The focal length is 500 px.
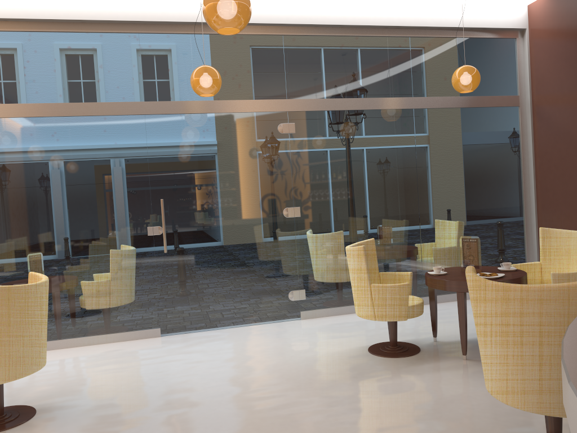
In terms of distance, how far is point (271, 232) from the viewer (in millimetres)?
5920

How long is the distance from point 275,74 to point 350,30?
3.60ft

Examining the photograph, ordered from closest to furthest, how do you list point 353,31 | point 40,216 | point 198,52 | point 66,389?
point 66,389 → point 40,216 → point 198,52 → point 353,31

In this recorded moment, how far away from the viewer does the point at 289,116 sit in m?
5.94

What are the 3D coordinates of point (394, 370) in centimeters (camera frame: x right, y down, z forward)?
(88, 127, 412)

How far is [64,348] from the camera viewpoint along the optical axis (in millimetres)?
5406

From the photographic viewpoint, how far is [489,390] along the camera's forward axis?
267 cm

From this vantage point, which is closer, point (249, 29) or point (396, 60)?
point (249, 29)

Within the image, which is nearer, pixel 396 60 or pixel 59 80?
pixel 59 80

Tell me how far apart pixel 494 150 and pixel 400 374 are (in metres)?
3.82

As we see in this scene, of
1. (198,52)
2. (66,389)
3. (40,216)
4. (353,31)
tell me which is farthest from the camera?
(353,31)

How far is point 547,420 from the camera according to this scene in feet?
8.73

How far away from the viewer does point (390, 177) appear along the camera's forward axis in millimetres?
6259

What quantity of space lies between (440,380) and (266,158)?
317 centimetres

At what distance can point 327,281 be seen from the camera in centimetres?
609

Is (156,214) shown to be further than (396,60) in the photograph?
No

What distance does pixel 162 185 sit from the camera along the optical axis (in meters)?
5.62

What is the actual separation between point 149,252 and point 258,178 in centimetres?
151

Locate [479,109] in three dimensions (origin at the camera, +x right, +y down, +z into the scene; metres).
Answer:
(2.50, -1.40, 6.53)

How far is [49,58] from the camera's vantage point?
17.5 ft

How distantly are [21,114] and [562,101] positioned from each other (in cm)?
623

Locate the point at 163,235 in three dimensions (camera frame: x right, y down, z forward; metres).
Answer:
(-1.39, 0.21, 5.57)

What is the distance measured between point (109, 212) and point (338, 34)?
3.42 m
